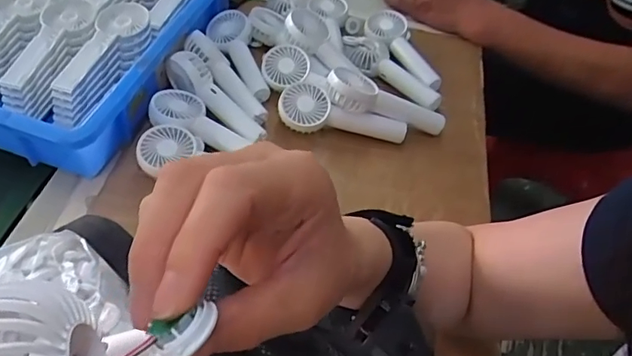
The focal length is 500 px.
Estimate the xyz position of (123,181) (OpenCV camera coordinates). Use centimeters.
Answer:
(-19.3, 0.3, 49.5)

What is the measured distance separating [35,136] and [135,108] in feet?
0.370

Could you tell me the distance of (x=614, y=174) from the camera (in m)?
1.004

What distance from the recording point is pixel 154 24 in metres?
0.571

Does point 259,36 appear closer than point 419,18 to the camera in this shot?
Yes

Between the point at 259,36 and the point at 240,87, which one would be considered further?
the point at 259,36

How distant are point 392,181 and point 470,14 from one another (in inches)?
12.99

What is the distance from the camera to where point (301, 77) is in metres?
0.589

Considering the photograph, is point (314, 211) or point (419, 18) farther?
point (419, 18)

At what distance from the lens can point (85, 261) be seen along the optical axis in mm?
342

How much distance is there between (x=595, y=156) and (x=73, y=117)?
914 millimetres

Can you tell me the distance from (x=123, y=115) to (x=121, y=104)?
0.069ft

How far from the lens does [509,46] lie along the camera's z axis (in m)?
0.710

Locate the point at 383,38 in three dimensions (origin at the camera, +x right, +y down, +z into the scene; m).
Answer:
(0.090, -0.187, 0.665)

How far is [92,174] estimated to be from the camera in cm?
49.3

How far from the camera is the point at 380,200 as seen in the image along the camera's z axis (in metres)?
0.522

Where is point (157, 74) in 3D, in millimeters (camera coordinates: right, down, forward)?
(-177, -116, 551)

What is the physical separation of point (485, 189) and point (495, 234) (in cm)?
18.3

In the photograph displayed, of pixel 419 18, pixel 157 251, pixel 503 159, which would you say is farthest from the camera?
pixel 503 159

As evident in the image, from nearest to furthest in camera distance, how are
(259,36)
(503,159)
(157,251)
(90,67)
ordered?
(157,251) → (90,67) → (259,36) → (503,159)

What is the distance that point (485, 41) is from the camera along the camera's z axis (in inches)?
28.16

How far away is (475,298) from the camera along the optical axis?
1.173 feet

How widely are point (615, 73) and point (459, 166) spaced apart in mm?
304
